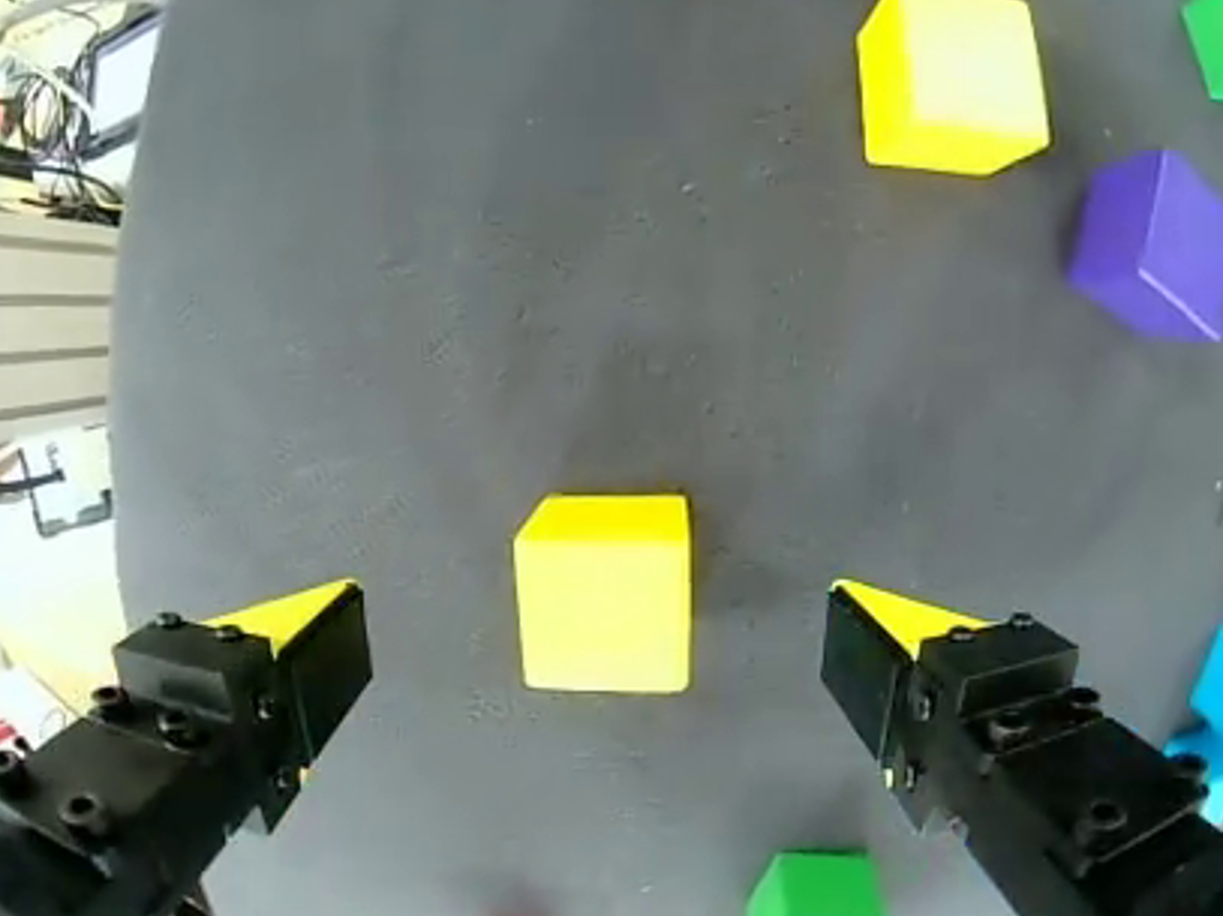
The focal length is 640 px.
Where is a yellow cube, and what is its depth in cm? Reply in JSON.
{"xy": [602, 593], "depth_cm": 9.9}
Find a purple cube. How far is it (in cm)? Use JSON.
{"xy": [1158, 244], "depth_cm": 8.6}
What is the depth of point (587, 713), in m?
0.134
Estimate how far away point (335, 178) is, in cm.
13.2
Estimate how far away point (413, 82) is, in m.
0.129
